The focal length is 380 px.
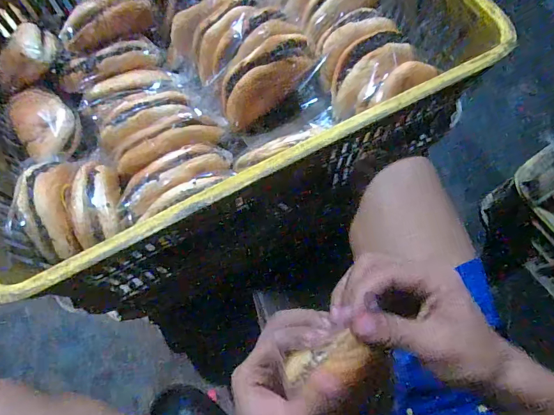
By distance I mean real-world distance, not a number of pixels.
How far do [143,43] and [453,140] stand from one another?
0.66 m

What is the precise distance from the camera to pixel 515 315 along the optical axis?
2.643 ft

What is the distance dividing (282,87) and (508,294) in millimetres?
660

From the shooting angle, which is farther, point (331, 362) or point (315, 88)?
point (315, 88)

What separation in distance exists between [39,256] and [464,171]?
0.79m

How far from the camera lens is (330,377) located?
0.23m

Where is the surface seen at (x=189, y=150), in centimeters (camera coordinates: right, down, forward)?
(-10.4, -6.7, 44.8)

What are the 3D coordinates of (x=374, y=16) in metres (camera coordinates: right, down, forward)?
(0.135, -0.263, 0.524)

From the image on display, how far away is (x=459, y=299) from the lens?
23.0cm

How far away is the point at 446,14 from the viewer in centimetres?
48.7

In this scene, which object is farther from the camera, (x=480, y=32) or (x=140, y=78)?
(x=140, y=78)

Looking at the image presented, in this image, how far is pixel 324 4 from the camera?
1.748 feet

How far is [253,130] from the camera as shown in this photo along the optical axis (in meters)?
0.54

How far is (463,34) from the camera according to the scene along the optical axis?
47.7cm

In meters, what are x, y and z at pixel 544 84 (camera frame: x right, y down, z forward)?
(0.530, -0.244, 0.755)

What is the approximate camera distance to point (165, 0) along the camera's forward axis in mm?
570

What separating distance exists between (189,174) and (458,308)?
0.32m

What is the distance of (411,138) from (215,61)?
11.39 inches

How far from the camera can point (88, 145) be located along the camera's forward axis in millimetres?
546

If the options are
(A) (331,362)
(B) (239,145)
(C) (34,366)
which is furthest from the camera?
(C) (34,366)

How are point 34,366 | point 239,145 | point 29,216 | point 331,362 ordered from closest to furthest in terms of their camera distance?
1. point 331,362
2. point 29,216
3. point 239,145
4. point 34,366

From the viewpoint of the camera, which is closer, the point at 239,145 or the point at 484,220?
the point at 239,145

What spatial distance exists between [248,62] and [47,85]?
26.6cm
